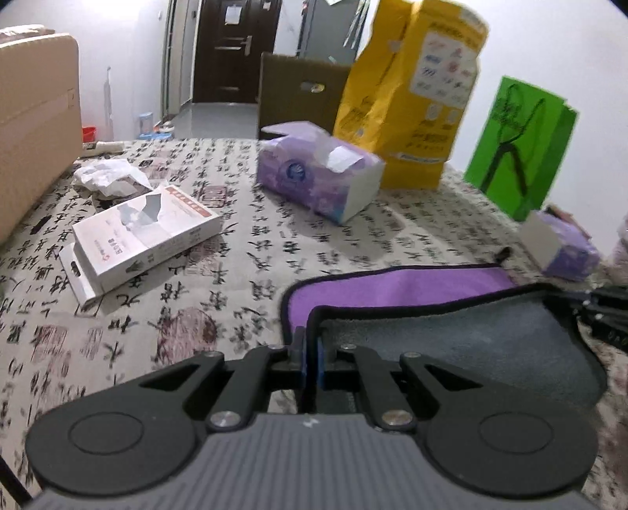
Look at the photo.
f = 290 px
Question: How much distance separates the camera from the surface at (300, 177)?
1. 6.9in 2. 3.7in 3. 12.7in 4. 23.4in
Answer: 3

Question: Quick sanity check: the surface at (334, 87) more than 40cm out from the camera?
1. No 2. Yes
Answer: 2

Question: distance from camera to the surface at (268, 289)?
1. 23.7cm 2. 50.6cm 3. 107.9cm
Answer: 1

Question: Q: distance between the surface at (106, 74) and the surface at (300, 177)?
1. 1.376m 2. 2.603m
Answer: 2

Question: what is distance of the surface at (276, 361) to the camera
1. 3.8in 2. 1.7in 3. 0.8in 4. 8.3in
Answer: 1

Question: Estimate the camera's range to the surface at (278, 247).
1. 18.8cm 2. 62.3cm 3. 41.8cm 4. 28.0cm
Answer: 4

